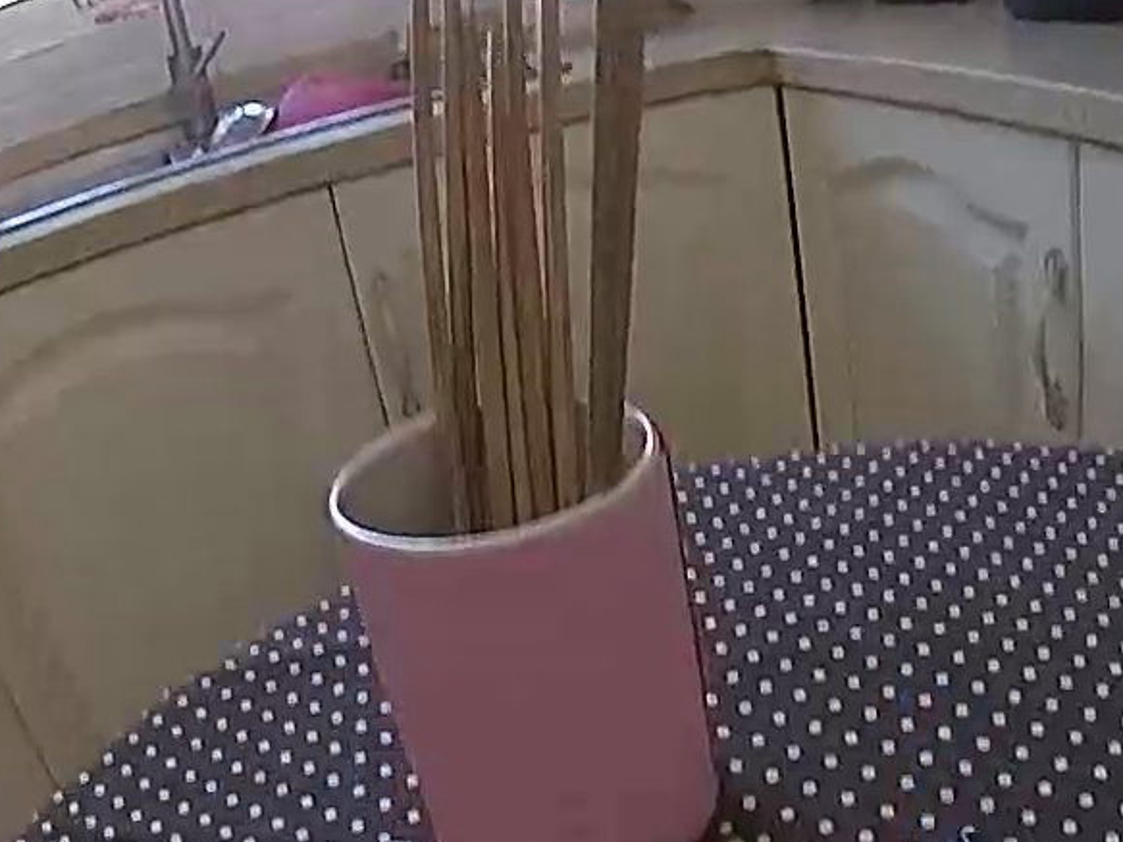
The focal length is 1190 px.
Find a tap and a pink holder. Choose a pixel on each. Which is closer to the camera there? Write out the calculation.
Tap: at (193, 101), depth ≈ 116.7 cm
Pink holder: at (536, 657), depth ≈ 25.2 cm
Comparison: 25.2 < 116.7
Answer: pink holder
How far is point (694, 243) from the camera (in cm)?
107.2
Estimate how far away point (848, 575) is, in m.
0.407
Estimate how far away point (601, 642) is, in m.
0.257
